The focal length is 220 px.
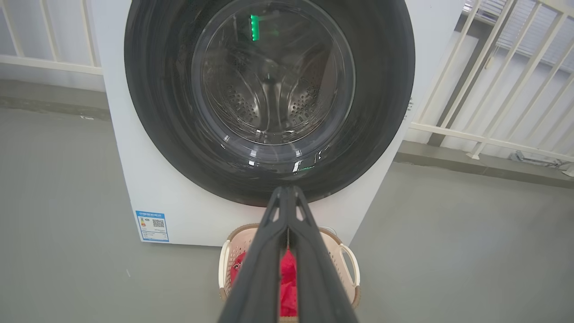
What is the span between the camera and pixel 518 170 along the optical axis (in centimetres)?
159.9

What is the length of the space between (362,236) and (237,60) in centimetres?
70.7

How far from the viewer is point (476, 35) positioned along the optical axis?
1.323 meters

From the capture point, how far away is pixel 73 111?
3.641 ft

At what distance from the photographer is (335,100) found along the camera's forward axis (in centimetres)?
44.3

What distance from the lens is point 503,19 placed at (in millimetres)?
1186

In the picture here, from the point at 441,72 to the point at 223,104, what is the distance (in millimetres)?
1477

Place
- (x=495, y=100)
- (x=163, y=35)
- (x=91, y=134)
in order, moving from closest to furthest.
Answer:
(x=163, y=35), (x=91, y=134), (x=495, y=100)

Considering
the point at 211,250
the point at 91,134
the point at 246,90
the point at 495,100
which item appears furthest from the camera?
the point at 495,100

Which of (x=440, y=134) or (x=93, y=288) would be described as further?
(x=440, y=134)

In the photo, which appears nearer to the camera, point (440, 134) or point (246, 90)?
point (246, 90)

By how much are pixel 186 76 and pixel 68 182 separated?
74.1cm

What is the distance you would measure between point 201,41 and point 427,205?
117.0cm

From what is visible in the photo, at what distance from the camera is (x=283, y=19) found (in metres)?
0.364

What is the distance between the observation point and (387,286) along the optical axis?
65.2cm

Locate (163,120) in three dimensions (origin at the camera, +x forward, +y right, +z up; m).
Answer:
(0.388, -0.231, 0.097)

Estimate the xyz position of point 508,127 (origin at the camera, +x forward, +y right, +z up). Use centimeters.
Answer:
(156.4, 161.9, 34.9)

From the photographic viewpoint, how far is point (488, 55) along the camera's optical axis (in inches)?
52.60

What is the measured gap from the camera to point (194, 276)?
560 mm

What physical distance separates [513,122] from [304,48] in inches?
78.09

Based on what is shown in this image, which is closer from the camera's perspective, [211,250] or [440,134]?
[211,250]

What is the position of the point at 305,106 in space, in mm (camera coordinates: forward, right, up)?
(461, 31, 142)

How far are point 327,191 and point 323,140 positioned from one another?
0.375 ft
